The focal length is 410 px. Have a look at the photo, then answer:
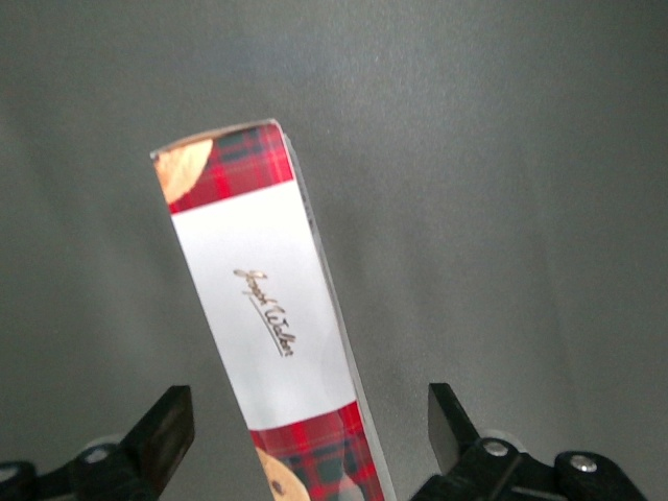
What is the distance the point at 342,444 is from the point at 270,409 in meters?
0.029

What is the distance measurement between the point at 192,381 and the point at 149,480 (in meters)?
0.101

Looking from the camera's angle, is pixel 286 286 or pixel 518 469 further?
pixel 286 286

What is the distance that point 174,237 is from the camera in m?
0.201

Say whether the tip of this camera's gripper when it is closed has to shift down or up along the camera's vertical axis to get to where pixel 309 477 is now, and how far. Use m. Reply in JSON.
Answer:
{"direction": "down", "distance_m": 0.026}

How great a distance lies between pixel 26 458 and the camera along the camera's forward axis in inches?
8.64

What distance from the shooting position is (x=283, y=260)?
13.0 centimetres

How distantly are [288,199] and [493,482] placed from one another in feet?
0.302

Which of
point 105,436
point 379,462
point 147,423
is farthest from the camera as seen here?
point 105,436

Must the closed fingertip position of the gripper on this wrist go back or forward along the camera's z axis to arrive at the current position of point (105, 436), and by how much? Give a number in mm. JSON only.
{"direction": "forward", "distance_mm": 50}

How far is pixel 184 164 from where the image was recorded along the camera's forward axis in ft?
0.409

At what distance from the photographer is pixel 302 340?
0.442 ft

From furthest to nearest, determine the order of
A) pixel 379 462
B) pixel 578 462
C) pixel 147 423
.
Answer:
pixel 379 462 > pixel 147 423 > pixel 578 462

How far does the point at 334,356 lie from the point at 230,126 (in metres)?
0.121

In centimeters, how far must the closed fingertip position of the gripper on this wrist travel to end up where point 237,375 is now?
3.6

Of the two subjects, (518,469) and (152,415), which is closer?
(518,469)

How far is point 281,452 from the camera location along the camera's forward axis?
5.57 inches

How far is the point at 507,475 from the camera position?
0.306ft

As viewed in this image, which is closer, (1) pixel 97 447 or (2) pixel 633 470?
(1) pixel 97 447

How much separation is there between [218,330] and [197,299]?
0.078 meters

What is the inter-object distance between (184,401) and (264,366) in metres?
0.032

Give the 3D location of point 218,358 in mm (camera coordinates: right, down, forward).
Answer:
(-62, 54, 212)

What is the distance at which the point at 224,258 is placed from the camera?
5.10 inches

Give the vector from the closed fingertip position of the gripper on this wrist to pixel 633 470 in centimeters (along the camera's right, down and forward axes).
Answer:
(18.3, 7.1, 6.9)

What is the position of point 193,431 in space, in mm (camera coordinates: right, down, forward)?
(-54, 66, 150)

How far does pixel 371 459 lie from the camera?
5.91 inches

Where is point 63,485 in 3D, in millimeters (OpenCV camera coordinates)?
(-67, 57, 99)
